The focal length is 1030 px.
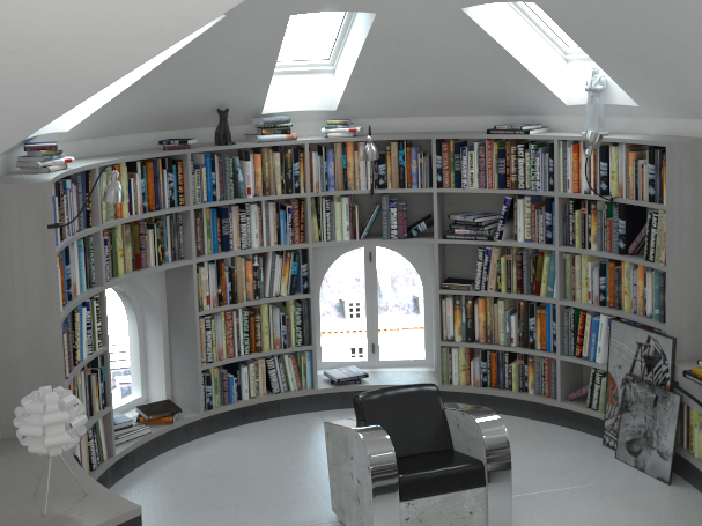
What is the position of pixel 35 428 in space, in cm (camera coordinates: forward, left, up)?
(447, 137, -72)

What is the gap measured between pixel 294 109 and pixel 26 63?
3.87m

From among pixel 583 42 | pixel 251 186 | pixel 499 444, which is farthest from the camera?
pixel 251 186

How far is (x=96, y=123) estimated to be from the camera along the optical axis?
6.47 m

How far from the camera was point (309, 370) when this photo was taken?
25.6 feet

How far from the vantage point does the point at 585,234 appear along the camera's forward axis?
7093mm

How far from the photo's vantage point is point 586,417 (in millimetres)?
7280

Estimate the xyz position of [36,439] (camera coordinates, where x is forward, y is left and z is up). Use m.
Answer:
(4.54, 1.39, -0.78)

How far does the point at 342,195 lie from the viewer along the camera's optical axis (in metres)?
7.74

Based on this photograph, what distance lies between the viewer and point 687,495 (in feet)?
20.7

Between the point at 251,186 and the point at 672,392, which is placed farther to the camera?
the point at 251,186

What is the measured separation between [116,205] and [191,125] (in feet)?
3.46

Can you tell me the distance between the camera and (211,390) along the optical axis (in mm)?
7390

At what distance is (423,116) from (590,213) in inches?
59.3

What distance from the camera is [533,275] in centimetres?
746

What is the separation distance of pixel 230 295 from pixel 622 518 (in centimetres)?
302

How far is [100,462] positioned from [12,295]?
5.19ft

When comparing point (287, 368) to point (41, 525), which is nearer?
point (41, 525)

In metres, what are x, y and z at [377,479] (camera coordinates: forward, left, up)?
(5.44, -0.13, -1.11)

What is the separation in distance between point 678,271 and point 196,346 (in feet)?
10.7

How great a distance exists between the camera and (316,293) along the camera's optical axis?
26.9 feet

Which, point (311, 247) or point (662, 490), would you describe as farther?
point (311, 247)

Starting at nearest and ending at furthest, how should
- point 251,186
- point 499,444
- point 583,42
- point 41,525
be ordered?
point 41,525 < point 499,444 < point 583,42 < point 251,186
